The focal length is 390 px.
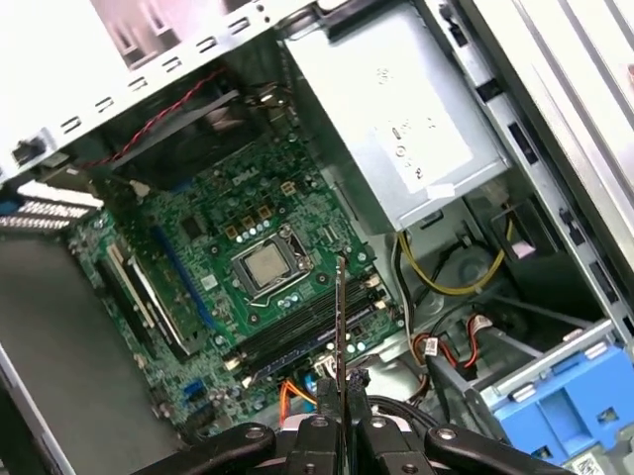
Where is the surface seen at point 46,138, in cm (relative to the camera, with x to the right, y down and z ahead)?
(-15.2, -5.8, 21.8)

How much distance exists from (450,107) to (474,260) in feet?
0.64

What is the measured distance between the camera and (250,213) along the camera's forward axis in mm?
374

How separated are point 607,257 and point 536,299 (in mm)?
120

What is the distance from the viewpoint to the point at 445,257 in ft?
1.25

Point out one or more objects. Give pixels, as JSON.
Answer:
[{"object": "ram", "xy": [341, 327]}]

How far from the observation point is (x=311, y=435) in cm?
10.7

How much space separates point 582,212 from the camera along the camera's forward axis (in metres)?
0.22

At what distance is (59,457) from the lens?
8.76 inches

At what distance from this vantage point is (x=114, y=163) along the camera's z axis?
23.2 centimetres

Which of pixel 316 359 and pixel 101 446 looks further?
pixel 316 359

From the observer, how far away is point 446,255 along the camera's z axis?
38.0 centimetres

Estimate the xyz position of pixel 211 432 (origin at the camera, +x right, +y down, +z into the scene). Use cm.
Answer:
(-9.8, 17.8, 36.2)

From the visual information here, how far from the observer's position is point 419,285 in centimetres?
38.3

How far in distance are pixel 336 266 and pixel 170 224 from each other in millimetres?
163

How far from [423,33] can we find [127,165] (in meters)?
0.20

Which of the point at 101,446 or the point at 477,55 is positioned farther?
the point at 101,446

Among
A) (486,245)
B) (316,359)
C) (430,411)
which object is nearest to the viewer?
(430,411)
